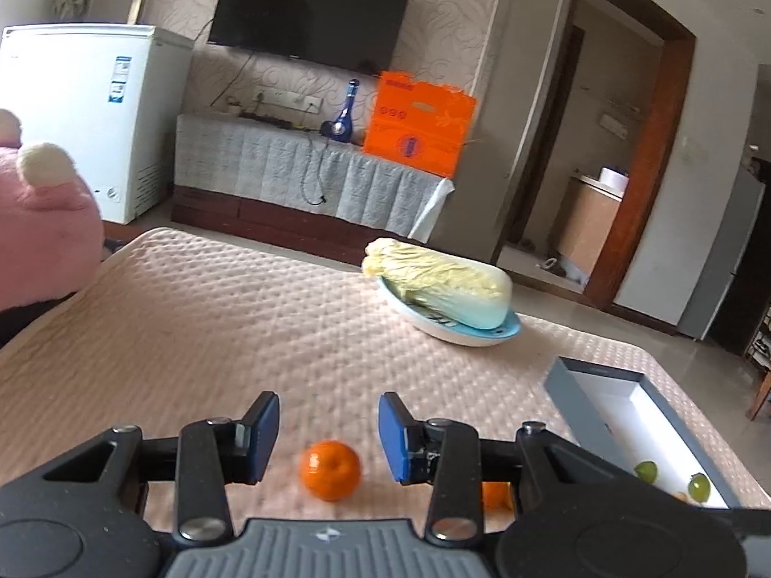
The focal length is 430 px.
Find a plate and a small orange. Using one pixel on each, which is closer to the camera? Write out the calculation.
Plate: pixel (468, 336), depth ≈ 48.4 cm
Small orange: pixel (331, 470), depth ≈ 25.7 cm
Compare the depths: 25.7 < 48.4
Closer: small orange
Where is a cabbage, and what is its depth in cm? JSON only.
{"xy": [439, 282], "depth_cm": 52.4}
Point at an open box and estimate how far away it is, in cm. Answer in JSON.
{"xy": [568, 396], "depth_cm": 41.2}
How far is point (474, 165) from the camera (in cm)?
207.2
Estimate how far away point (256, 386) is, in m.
0.35
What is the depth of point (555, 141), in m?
3.06
